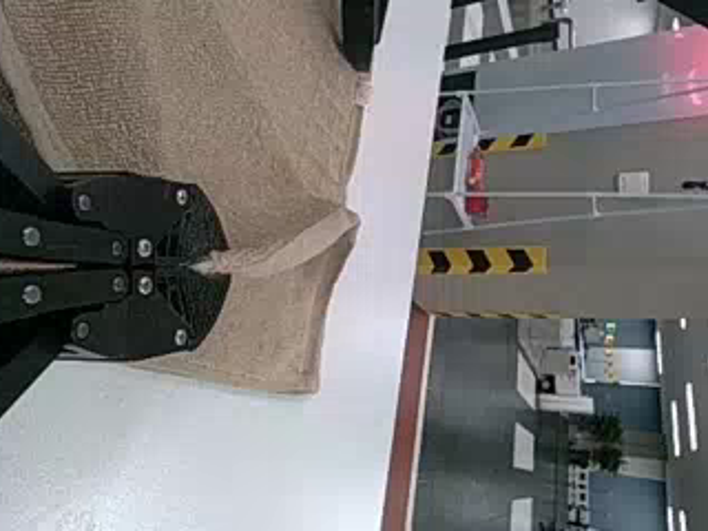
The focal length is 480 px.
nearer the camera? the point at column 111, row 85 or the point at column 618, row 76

the point at column 111, row 85

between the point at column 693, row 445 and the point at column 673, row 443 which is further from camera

the point at column 673, row 443

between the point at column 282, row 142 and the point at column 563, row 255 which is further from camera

the point at column 563, row 255

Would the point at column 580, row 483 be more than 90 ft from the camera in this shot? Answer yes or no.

no

